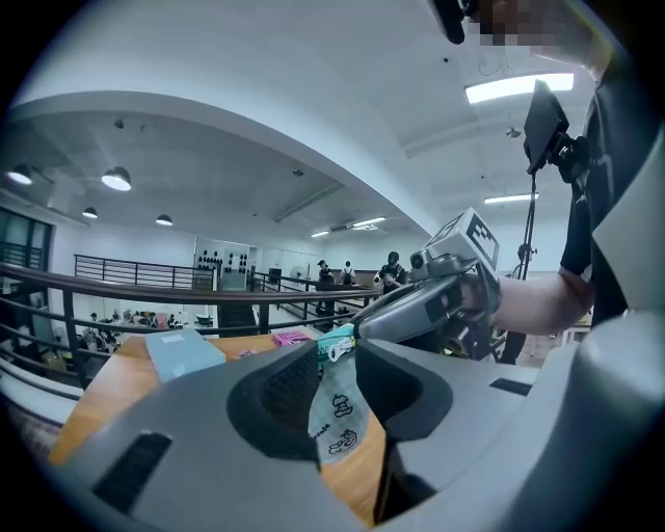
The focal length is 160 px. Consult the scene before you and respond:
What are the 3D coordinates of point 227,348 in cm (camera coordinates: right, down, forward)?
(-49.7, 38.9, 59.6)

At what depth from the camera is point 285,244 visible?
6.465 meters

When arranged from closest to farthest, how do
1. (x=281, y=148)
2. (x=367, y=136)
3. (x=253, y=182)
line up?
(x=281, y=148)
(x=367, y=136)
(x=253, y=182)

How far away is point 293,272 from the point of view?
629.4 centimetres

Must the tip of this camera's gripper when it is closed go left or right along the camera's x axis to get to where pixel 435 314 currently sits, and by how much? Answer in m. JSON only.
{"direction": "right", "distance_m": 0.076}

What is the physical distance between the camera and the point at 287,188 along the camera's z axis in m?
4.139

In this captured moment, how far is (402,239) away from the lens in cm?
537.1

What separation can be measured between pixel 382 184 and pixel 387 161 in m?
0.470

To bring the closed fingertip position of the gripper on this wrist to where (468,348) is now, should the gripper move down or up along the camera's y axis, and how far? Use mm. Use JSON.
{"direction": "down", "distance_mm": 32}

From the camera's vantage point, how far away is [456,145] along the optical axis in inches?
75.40

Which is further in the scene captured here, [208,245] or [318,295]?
[208,245]

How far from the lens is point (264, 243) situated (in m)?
6.206

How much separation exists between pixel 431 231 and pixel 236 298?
373.5 cm

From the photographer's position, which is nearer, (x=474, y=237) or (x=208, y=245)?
(x=474, y=237)

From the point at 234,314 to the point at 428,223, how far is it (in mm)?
6103

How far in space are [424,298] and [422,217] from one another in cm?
322.6

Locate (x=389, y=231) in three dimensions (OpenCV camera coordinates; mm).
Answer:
(2037, -1257, 5596)

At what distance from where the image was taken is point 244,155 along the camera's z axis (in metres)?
2.712

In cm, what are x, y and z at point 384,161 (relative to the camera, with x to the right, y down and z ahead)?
(69.2, -141.5, 186.9)

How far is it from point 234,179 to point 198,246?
13.535 ft

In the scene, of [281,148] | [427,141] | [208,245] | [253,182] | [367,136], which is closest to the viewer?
[281,148]

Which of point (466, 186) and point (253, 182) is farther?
point (253, 182)

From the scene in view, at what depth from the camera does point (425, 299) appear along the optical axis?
117 mm

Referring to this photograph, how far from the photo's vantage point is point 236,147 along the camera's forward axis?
7.979 ft

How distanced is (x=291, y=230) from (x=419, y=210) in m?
5.146

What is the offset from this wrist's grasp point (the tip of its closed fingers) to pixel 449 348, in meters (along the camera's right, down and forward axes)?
(0.119, 0.039, 0.029)

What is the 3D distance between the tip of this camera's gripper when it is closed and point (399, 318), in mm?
45
